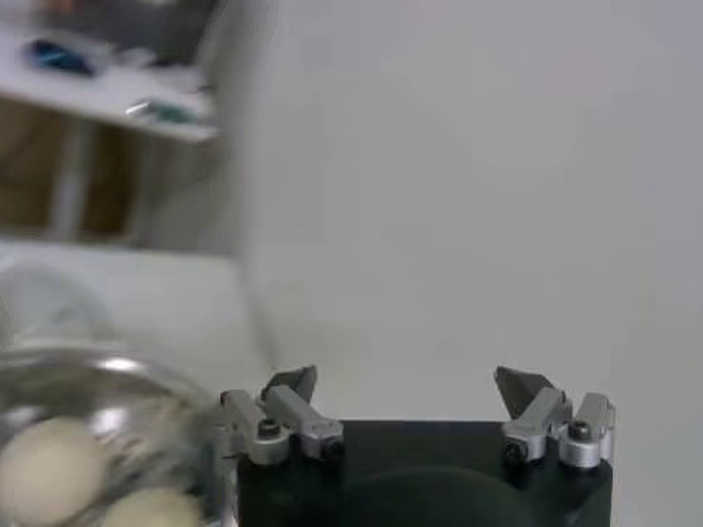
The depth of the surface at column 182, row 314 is 73.5 cm.
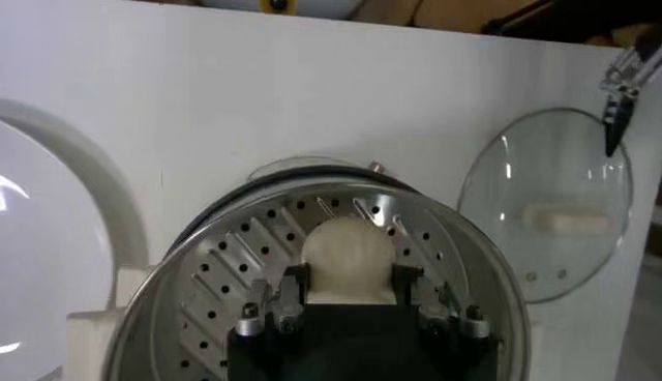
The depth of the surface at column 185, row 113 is 37.7 cm.
